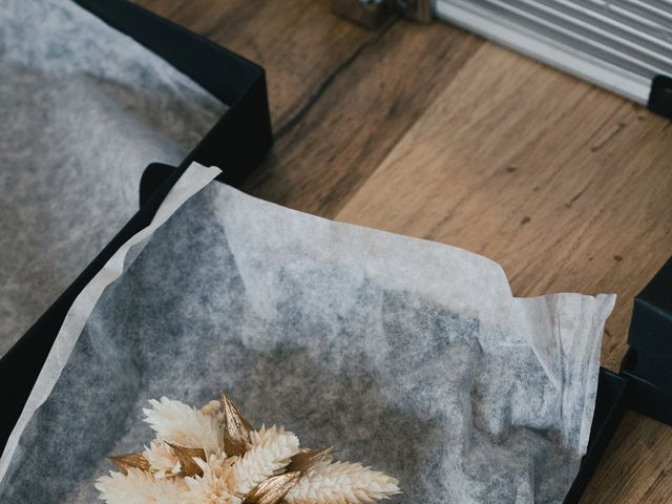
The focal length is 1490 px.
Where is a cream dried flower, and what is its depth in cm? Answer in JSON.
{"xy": [183, 424], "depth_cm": 75.4}
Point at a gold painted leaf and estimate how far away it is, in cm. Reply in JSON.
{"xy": [234, 428], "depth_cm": 76.3}
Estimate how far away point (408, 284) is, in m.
0.84
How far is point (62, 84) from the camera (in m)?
1.05
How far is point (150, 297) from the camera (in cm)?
89.3
